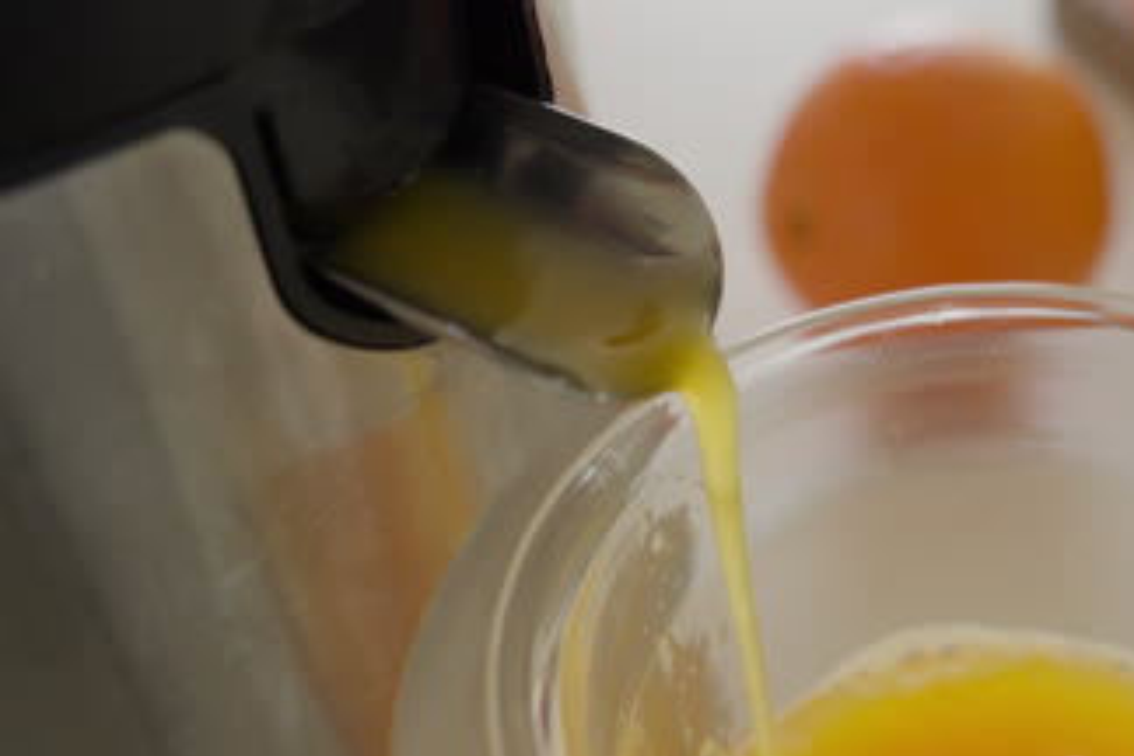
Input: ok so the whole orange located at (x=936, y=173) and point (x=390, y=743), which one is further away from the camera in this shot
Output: whole orange located at (x=936, y=173)
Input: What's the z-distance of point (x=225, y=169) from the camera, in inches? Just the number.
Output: 16.7
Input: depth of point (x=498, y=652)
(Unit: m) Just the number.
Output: 0.498
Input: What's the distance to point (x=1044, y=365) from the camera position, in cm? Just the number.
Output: 56.4
